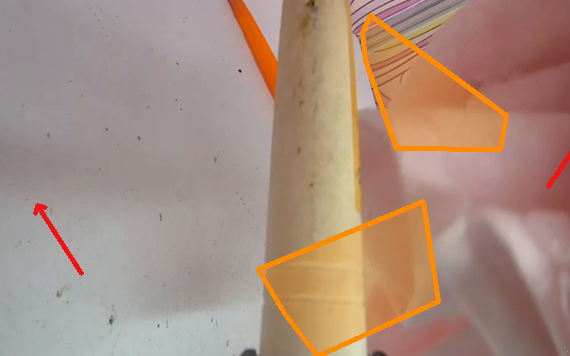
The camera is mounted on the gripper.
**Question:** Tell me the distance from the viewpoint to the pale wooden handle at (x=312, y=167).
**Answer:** Roughly 0.09 m.

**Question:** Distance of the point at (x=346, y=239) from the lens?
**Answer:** Roughly 0.09 m.

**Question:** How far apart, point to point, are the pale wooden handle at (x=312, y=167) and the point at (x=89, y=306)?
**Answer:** The distance is about 0.18 m.

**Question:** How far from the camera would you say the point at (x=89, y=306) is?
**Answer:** The camera is 0.22 m from the point at (x=89, y=306).

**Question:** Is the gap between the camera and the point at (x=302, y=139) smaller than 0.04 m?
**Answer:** No

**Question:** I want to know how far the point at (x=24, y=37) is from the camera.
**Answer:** Somewhere near 0.22 m.

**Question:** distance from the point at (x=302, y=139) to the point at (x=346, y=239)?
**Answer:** I get 0.02 m.

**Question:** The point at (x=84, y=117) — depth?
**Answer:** 0.24 m.

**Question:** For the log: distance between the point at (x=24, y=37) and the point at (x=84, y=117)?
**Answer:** About 0.05 m apart.

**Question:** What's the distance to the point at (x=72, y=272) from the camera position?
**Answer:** The point at (x=72, y=272) sits about 0.21 m away.

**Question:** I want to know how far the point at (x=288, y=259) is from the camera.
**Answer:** Its depth is about 0.08 m.

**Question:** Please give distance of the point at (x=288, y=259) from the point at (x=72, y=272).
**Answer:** Roughly 0.17 m in a straight line.

